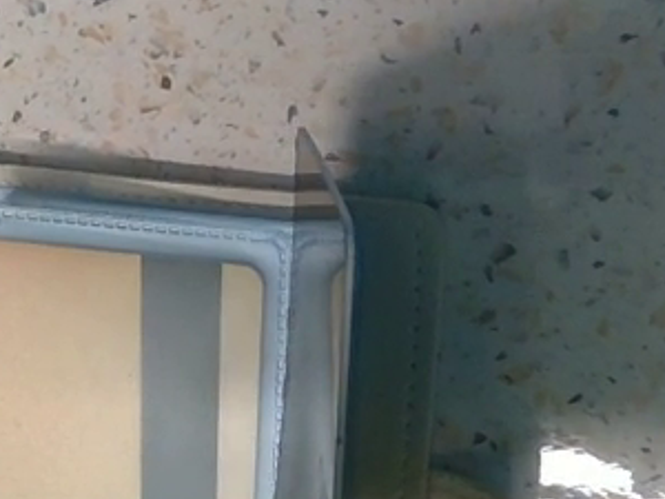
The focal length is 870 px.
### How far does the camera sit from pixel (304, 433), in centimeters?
12.4 cm.

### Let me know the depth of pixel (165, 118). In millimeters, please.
139 mm.

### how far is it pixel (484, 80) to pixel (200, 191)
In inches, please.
1.9 in.

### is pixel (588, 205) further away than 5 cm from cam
Yes.

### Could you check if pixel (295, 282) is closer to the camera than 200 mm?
Yes.

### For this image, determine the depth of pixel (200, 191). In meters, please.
0.139 m.

